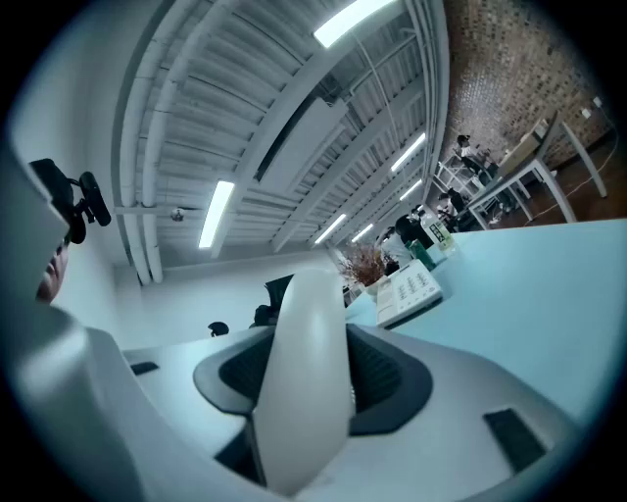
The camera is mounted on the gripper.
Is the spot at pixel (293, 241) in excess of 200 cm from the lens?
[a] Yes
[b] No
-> a
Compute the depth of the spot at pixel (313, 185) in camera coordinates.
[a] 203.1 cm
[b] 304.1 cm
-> b
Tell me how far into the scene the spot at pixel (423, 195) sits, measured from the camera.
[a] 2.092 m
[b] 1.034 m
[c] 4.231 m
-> c
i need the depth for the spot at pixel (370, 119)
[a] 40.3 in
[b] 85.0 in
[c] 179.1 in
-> b
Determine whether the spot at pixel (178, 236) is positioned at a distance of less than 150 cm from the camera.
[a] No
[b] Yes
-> a
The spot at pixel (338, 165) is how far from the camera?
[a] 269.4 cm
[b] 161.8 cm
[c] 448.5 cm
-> a
